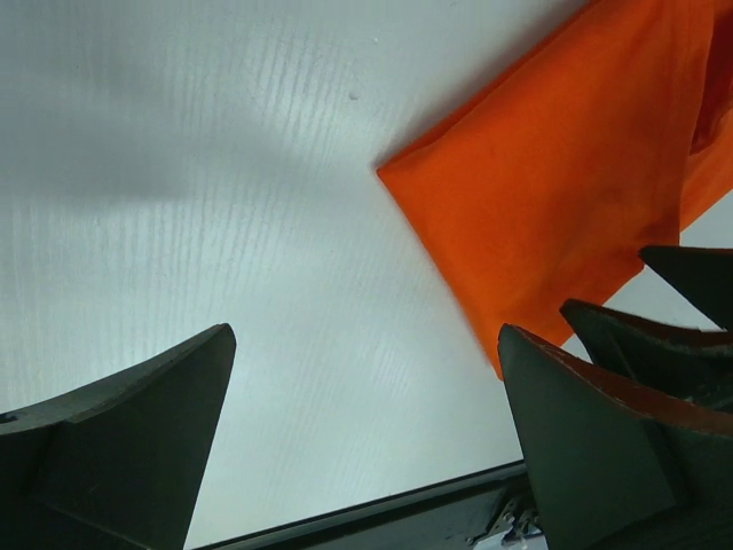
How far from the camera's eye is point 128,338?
20.0cm

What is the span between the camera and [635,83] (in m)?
0.243

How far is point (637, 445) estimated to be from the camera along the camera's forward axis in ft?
0.236

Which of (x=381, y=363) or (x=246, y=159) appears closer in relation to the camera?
(x=246, y=159)

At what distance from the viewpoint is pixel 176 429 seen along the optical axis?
10.6 cm

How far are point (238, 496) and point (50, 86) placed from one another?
0.253 meters

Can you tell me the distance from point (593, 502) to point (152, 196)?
6.82 inches

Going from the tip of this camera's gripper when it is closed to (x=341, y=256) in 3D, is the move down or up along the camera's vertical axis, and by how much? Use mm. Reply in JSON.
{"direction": "up", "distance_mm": 30}

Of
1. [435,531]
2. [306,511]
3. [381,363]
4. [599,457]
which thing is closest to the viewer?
[599,457]

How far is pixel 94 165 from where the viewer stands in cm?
16.0

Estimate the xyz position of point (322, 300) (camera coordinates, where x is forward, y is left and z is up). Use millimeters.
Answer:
(239, 25, -10)

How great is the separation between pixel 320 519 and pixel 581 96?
1.129 ft

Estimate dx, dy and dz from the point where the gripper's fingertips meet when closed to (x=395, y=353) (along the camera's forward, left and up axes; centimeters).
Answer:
(14.0, -1.9, -2.9)

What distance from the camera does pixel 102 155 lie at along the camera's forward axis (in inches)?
6.27

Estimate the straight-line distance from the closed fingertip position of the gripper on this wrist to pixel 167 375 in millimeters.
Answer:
65

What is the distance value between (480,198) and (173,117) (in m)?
0.151

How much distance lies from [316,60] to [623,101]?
177mm

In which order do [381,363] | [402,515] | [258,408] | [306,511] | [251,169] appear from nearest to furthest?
[251,169]
[258,408]
[381,363]
[306,511]
[402,515]

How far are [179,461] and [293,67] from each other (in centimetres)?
14.3

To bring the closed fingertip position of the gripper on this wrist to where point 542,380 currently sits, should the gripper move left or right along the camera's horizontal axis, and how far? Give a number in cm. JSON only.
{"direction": "right", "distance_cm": 4.5}

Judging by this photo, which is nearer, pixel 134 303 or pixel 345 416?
pixel 134 303

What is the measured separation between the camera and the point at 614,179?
10.94 inches

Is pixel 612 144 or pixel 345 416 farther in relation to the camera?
pixel 345 416

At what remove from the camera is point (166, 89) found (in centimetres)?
15.8

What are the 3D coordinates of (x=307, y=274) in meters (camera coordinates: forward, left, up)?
(0.226, 0.031, 0.004)

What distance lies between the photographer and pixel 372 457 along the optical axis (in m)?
0.341

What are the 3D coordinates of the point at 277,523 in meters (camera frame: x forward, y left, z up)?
(0.328, 0.067, -0.177)
